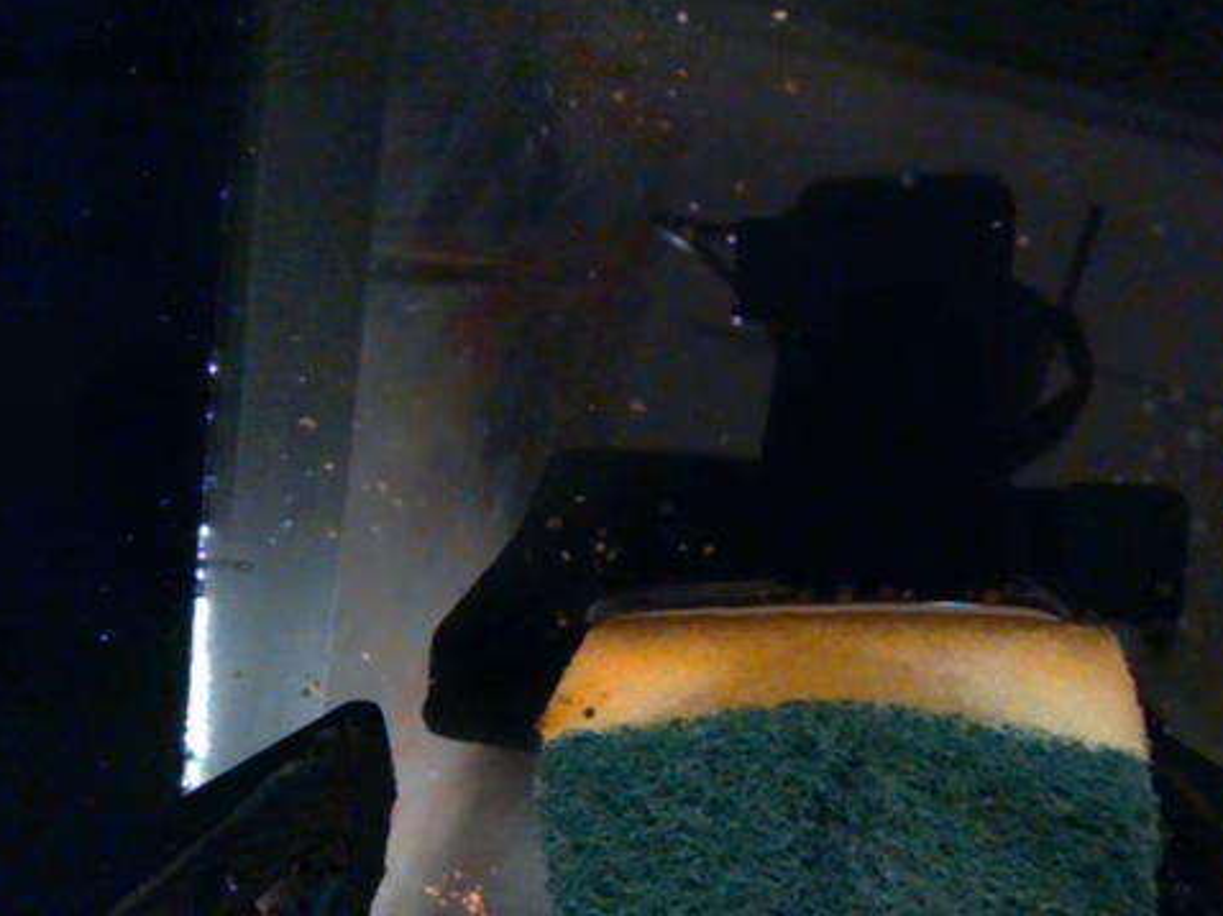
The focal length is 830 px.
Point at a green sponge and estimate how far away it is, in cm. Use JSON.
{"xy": [807, 804], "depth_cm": 6.9}
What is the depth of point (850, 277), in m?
0.09
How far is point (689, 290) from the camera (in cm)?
9.1
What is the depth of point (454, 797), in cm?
10.8
